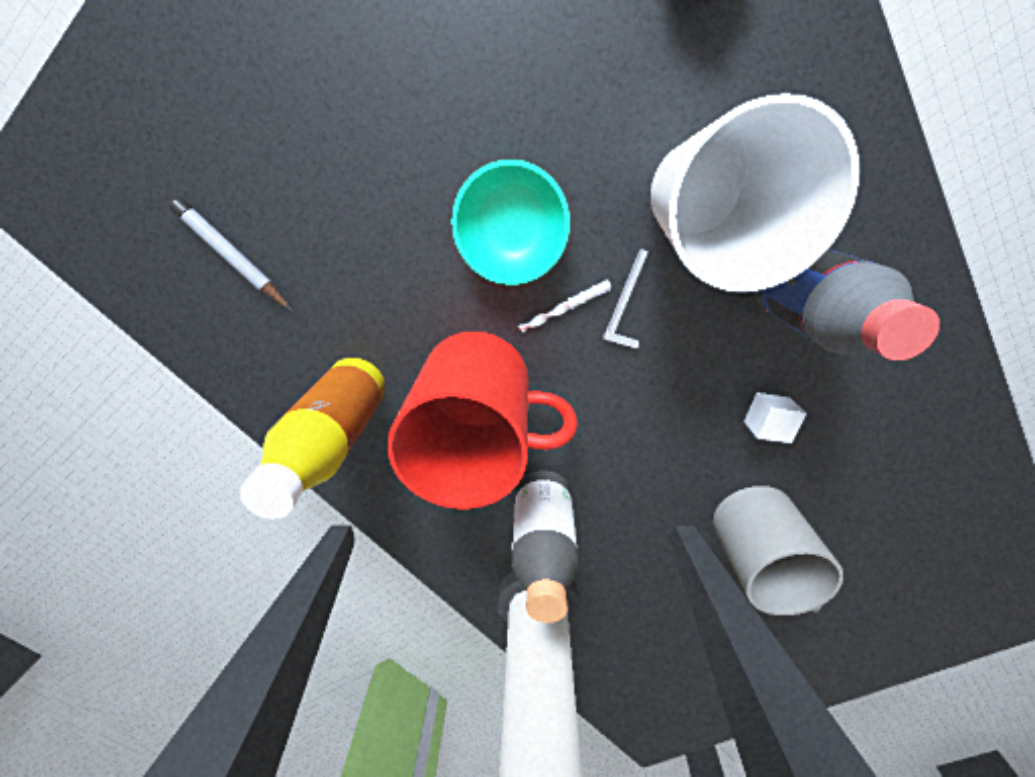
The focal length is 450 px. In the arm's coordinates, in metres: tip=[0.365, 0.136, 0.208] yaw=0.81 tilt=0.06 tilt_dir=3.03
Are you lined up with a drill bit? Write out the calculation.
Drill bit: pixel (569, 304)
Where the gripper would land: (526, 287)
Gap right in the picture ≈ 0.034 m
Gap up in the picture ≈ -0.011 m
Picture right, in the arm's axes = (cos(yaw), sin(yaw)) = (cos(0.81), sin(0.81)) = (0.689, 0.724)
Picture up, in the arm's axes = (-sin(yaw), cos(yaw)) = (-0.724, 0.689)
Move = gap right × picture right + gap up × picture up = 0.034 × (0.689, 0.724) + (-0.011) × (-0.724, 0.689) = (0.031, 0.017) m
Goal = tip + move = (0.365, 0.136) + (0.031, 0.017) = (0.396, 0.153) m
Length of the move = √(0.031² + 0.017²) = 0.035 m
Lined up (within 0.02 m)? 0.035 ≥ 0.02, so no
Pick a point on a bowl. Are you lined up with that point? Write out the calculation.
Bowl: pixel (510, 221)
Where the gripper would land: (526, 287)
Gap right in the picture ≈ -0.012 m
Gap up in the picture ≈ 0.049 m
Picture right, in the arm's axes = (cos(yaw), sin(yaw)) = (cos(0.81), sin(0.81)) = (0.689, 0.724)
Picture up, in the arm's axes = (-sin(yaw), cos(yaw)) = (-0.724, 0.689)
Move = gap right × picture right + gap up × picture up = -0.012 × (0.689, 0.724) + 0.049 × (-0.724, 0.689) = (-0.044, 0.025) m
Goal = tip + move = (0.365, 0.136) + (-0.044, 0.025) = (0.321, 0.161) m
Length of the move = √((-0.044)² + 0.025²) = 0.051 m
Lined up (within 0.02 m)? 0.051 ≥ 0.02, so no
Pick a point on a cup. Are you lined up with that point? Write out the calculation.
Cup: pixel (759, 191)
Where the gripper would land: (526, 287)
Gap right in the picture ≈ 0.151 m
Gap up in the picture ≈ 0.072 m
Picture right, in the arm's axes = (cos(yaw), sin(yaw)) = (cos(0.81), sin(0.81)) = (0.689, 0.724)
Picture up, in the arm's axes = (-sin(yaw), cos(yaw)) = (-0.724, 0.689)
Move = gap right × picture right + gap up × picture up = 0.151 × (0.689, 0.724) + 0.072 × (-0.724, 0.689) = (0.052, 0.159) m
Goal = tip + move = (0.365, 0.136) + (0.052, 0.159) = (0.417, 0.295) m
Length of the move = √(0.052² + 0.159²) = 0.167 m
Lined up (within 0.02 m)? 0.167 ≥ 0.02, so no
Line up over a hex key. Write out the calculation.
Hex key: pixel (623, 304)
Where the gripper would land: (526, 287)
Gap right in the picture ≈ 0.076 m
Gap up in the picture ≈ -0.010 m
Picture right, in the arm's axes = (cos(yaw), sin(yaw)) = (cos(0.81), sin(0.81)) = (0.689, 0.724)
Picture up, in the arm's axes = (-sin(yaw), cos(yaw)) = (-0.724, 0.689)
Move = gap right × picture right + gap up × picture up = 0.076 × (0.689, 0.724) + (-0.010) × (-0.724, 0.689) = (0.060, 0.048) m
Goal = tip + move = (0.365, 0.136) + (0.060, 0.048) = (0.425, 0.184) m
Length of the move = √(0.060² + 0.048²) = 0.077 m
Lined up before moving (within 0.02 m)? 0.077 ≥ 0.02, so no
